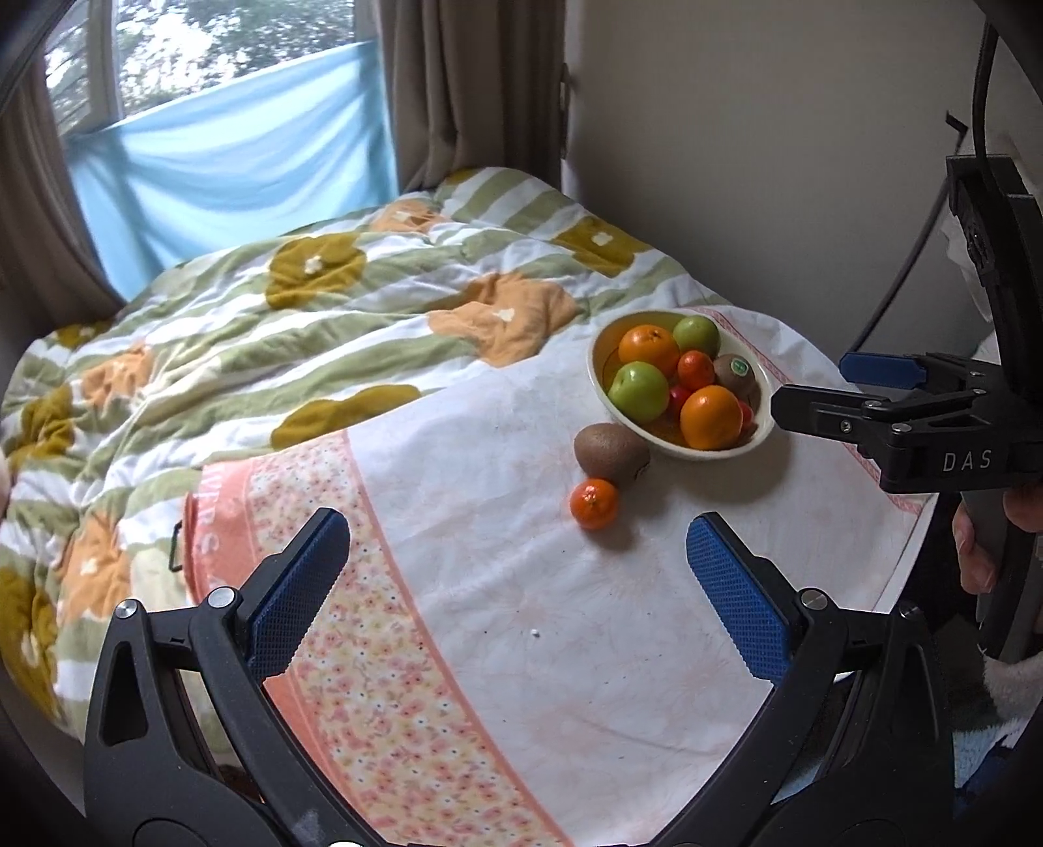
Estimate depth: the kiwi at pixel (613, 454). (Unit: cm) 29 cm
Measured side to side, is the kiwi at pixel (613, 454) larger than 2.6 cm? Yes
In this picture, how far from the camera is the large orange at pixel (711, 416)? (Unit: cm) 30 cm
